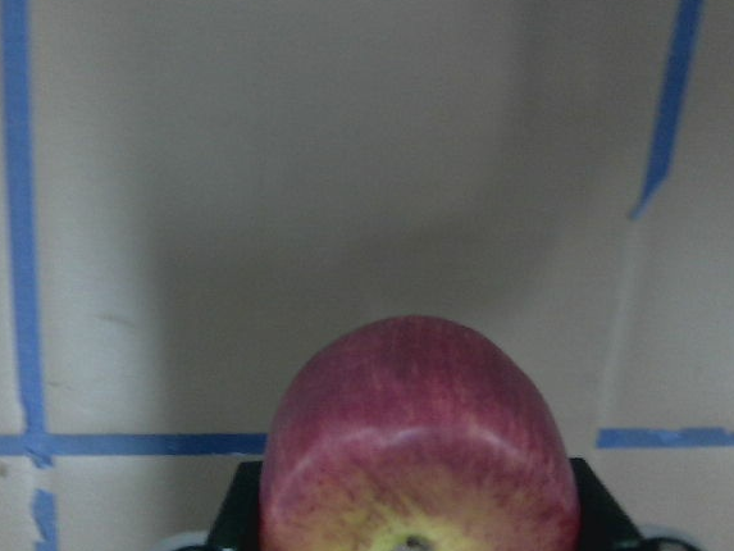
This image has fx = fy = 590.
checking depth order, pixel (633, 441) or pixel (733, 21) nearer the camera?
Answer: pixel (733, 21)
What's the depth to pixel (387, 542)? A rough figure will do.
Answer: 12 cm
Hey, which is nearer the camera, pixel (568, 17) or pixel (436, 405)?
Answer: pixel (436, 405)
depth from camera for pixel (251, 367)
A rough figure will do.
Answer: 24 cm
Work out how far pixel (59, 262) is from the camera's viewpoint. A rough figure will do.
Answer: 23 cm
